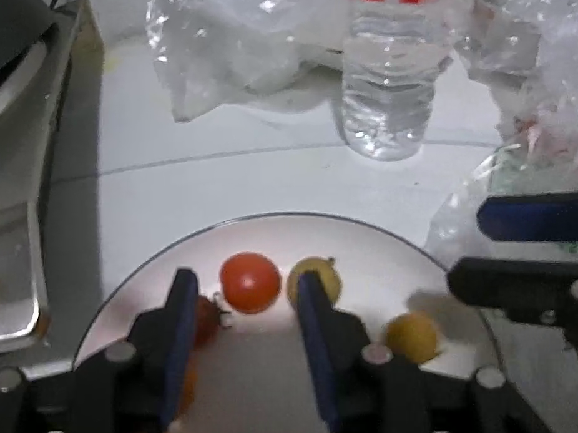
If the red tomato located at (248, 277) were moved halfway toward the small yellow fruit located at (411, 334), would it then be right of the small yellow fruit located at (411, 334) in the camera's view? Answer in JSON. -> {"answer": "no"}
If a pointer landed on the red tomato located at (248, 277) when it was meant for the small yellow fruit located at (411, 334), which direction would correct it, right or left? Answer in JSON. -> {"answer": "right"}
